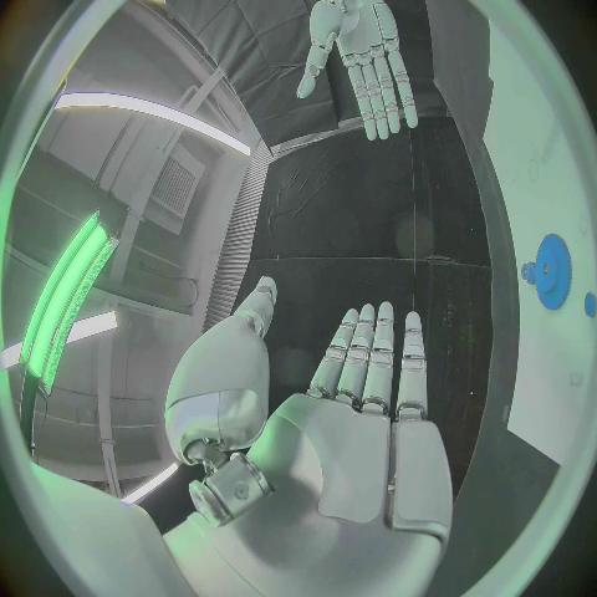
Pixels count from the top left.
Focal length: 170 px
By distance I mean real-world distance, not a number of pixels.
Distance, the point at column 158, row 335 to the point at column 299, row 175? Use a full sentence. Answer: Measured point to point, the point at column 158, row 335 and the point at column 299, row 175 are 1.745 m apart.
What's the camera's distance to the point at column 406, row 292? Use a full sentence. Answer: The point at column 406, row 292 is at a depth of 0.637 m.
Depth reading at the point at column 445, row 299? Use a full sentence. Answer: The distance between the camera and the point at column 445, row 299 comes out to 0.565 m.
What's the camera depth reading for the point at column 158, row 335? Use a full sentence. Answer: From where the picture was taken, the point at column 158, row 335 is about 1.329 m away.
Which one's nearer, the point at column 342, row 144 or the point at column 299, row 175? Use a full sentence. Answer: Comparing the point at column 342, row 144 with the point at column 299, row 175, the nearer to the camera is the point at column 342, row 144.
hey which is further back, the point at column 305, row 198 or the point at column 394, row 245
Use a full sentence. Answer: Looking at the point at column 305, row 198 and the point at column 394, row 245, the one further back is the point at column 305, row 198.
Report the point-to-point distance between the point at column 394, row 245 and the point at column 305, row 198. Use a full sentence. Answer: The point at column 394, row 245 and the point at column 305, row 198 sit about 0.612 m from each other.
